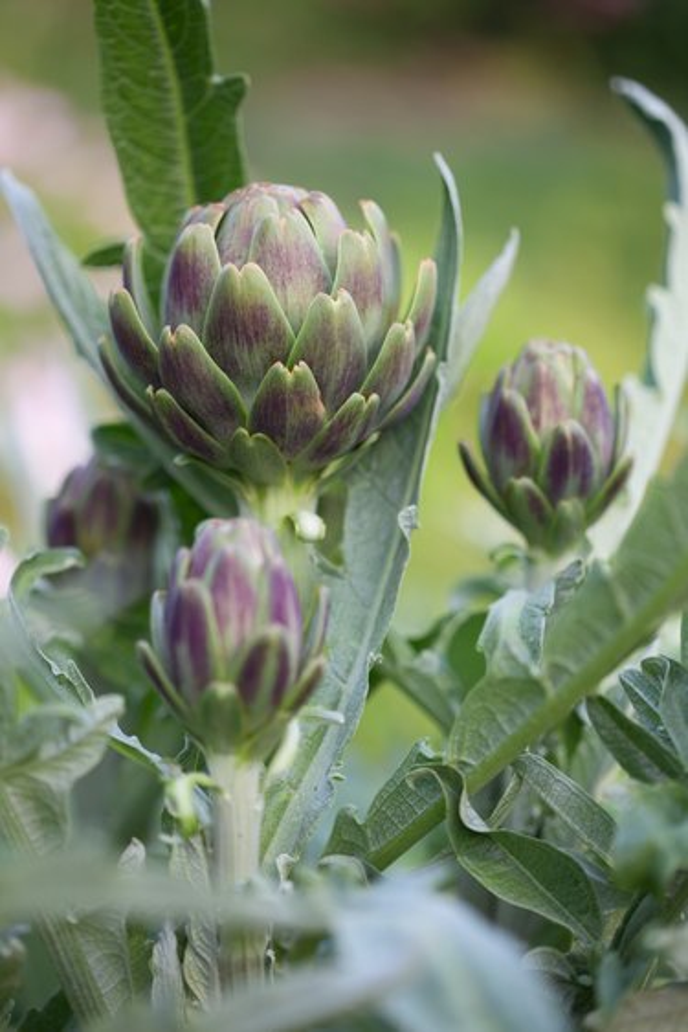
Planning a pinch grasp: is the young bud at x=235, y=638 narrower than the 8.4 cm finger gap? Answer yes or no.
yes
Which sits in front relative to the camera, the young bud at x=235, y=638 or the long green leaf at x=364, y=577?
young bud
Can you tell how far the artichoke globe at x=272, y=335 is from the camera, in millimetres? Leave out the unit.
653
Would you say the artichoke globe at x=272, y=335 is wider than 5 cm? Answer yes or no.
yes
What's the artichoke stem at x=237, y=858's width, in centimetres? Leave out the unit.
1.2
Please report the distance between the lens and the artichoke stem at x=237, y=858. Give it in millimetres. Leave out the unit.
613
